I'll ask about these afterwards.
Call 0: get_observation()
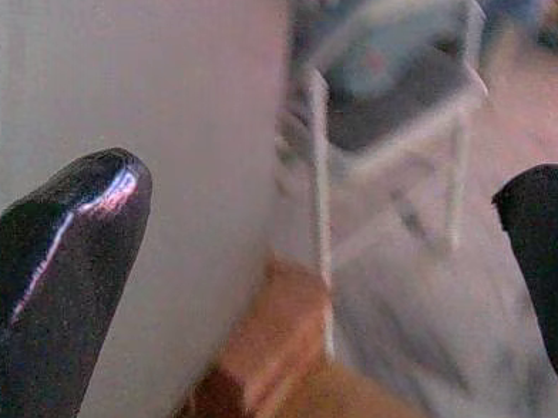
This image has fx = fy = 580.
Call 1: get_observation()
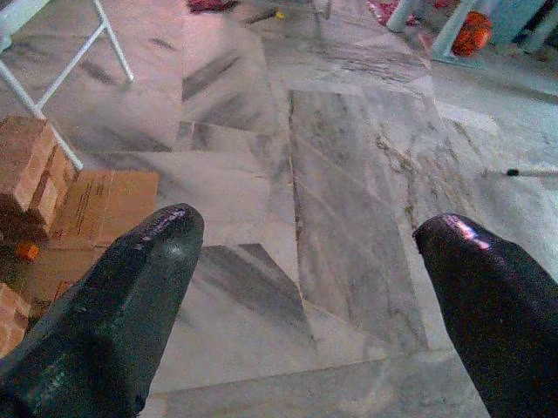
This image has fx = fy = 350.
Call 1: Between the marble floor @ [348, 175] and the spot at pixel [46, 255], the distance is 0.825 m.
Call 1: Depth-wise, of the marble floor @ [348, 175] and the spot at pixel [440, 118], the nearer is the marble floor @ [348, 175].
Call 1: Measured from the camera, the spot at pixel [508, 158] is 1.316 m away.
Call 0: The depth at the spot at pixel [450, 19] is 0.883 m.
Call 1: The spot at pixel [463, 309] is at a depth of 0.080 m.
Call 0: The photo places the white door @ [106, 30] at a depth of 0.319 m.
